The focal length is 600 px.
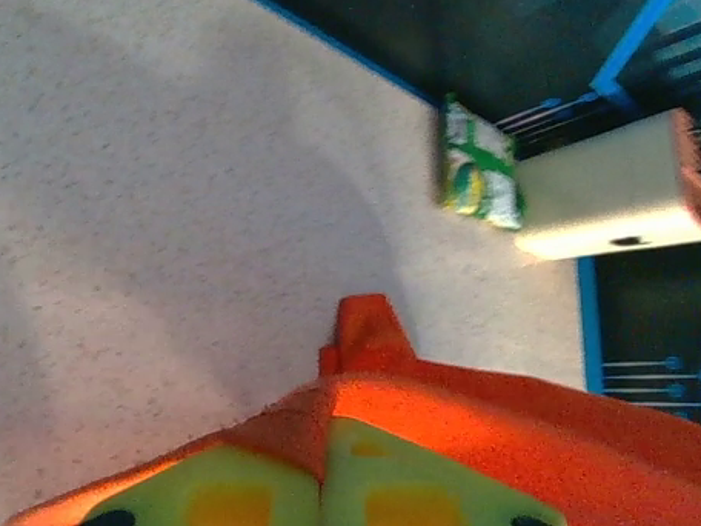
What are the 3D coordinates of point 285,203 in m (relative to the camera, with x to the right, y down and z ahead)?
(-0.056, -0.051, 0.507)

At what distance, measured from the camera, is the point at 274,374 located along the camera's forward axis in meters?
0.472

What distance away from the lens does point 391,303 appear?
23.05 inches

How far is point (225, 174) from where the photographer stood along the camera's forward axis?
467mm

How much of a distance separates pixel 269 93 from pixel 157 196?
0.153 meters

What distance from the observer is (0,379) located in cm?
33.2

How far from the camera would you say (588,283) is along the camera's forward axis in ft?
3.063

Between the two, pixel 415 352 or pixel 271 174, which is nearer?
pixel 271 174

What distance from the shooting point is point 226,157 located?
0.471m

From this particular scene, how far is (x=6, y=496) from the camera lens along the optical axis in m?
0.327

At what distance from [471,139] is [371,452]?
649 mm

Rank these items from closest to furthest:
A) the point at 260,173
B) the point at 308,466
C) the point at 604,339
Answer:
the point at 308,466 → the point at 260,173 → the point at 604,339

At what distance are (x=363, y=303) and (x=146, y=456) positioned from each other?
232 mm

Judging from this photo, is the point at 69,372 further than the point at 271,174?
No

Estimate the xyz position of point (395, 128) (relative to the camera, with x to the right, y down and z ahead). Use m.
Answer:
(0.048, -0.144, 0.637)

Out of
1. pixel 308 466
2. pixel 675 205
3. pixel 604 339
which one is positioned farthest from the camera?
pixel 604 339

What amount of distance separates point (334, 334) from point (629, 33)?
0.414m

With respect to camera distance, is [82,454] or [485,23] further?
[485,23]

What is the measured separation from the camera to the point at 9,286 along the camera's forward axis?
0.341m

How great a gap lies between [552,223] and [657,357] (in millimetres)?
282

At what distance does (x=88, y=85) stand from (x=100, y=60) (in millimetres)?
23

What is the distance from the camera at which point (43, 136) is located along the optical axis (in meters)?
0.368

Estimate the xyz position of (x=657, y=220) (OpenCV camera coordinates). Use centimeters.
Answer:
(33.1, -4.7, 66.4)
